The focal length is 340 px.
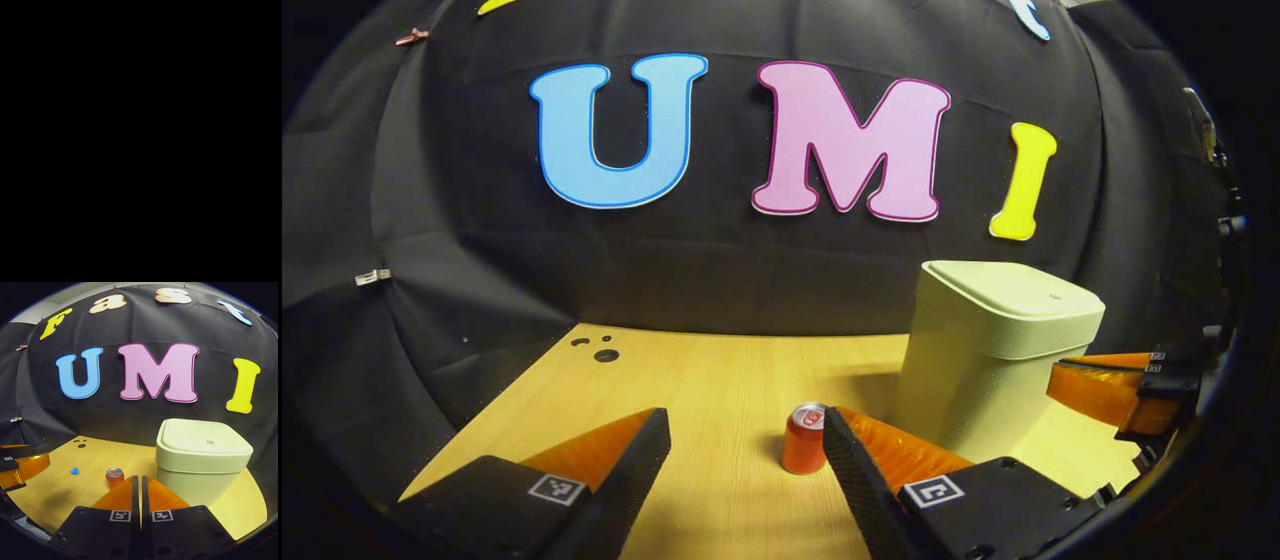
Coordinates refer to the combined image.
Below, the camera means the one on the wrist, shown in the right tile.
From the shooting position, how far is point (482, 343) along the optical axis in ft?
1.746

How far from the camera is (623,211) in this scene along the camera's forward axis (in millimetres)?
530

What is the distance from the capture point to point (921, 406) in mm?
368

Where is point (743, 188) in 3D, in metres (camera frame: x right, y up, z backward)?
(-0.060, 0.176, -0.534)

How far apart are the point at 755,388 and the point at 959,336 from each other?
372 mm

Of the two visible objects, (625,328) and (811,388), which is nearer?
(811,388)

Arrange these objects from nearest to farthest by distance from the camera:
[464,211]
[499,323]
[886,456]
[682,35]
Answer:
[886,456] < [682,35] < [464,211] < [499,323]

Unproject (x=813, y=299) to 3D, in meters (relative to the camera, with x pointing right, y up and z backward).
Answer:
(0.066, -0.045, -0.663)

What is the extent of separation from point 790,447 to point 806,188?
44.8cm

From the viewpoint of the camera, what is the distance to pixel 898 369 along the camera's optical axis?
61.8 centimetres

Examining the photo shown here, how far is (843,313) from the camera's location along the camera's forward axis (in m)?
0.689

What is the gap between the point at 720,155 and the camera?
1.650ft

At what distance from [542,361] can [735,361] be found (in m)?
0.410

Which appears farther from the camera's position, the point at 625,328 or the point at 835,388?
the point at 625,328

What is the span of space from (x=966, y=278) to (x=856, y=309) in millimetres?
364

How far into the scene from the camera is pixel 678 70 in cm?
42.2

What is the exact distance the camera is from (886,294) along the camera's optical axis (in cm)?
67.1
